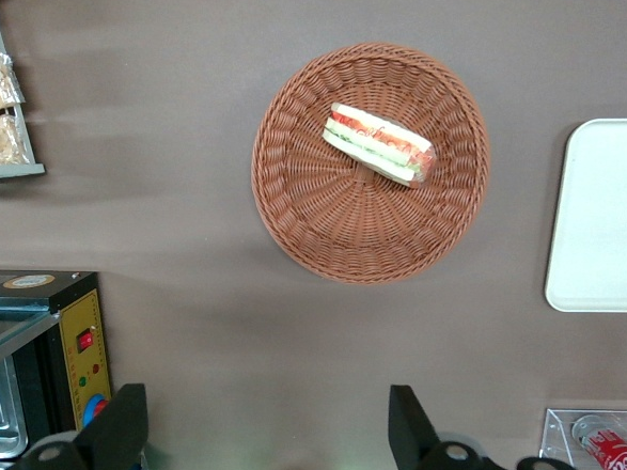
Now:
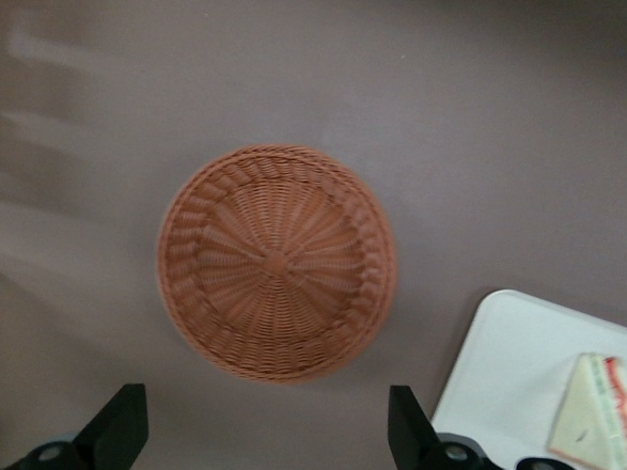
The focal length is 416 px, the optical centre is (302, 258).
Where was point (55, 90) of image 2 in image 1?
[97, 77]
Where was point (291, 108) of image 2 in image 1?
[332, 13]
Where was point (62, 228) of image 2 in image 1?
[150, 209]
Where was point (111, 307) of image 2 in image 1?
[220, 266]
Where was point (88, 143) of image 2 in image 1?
[147, 119]
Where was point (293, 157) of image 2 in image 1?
[358, 57]
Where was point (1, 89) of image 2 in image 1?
[47, 95]
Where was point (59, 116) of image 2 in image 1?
[110, 102]
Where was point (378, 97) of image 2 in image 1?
out of view
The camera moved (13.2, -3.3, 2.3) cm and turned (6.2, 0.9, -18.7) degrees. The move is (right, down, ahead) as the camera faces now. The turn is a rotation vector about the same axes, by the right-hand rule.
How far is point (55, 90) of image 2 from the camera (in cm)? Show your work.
Same point in image 1: (97, 77)
Lens distortion: small
With the camera's turn undone = (97, 77) rotated by (-6.2, -0.9, 18.7) degrees = (158, 73)
Shift in x = 158 - 55 = 103 px
Pixels from centre = 158 - 302 = -144 px
Depth = (focal length · move right - pixels from centre · move ahead) / shift = (416 · 13.2 - (-144) · 2.3) / 103 = (5491.2 - (-331.2)) / 103 = 5822.4 / 103 = 56.5 cm
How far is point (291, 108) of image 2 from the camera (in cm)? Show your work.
Same point in image 1: (332, 13)
Lens distortion: small
With the camera's turn undone = (332, 13) rotated by (-6.2, -0.9, 18.7) degrees = (390, 90)
Shift in x = 390 - 291 = 99 px
Pixels from centre = 390 - 302 = 88 px
Depth = (focal length · move right - pixels from centre · move ahead) / shift = (416 · 13.2 - 88 · 2.3) / 99 = (5491.2 - 202.4) / 99 = 5288.8 / 99 = 53.4 cm
